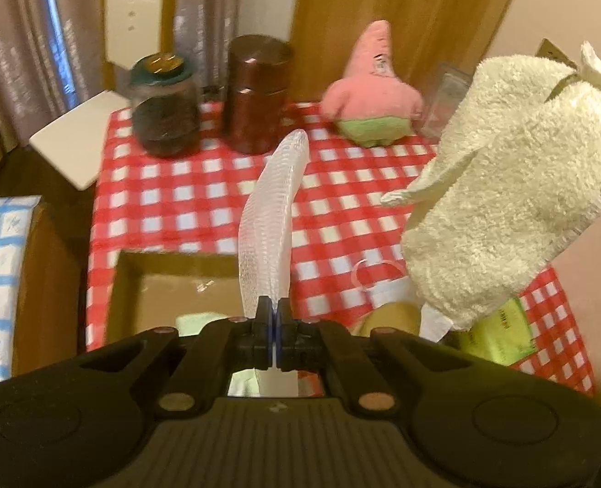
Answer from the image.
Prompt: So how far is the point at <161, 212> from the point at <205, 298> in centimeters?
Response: 15.9 cm

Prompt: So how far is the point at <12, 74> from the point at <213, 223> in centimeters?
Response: 149.2 cm

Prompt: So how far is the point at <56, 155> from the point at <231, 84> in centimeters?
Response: 80.2 cm

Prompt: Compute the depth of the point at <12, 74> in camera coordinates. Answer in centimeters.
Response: 100.6 cm

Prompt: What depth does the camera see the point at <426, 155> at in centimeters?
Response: 68.2 cm

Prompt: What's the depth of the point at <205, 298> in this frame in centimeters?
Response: 44.0 cm

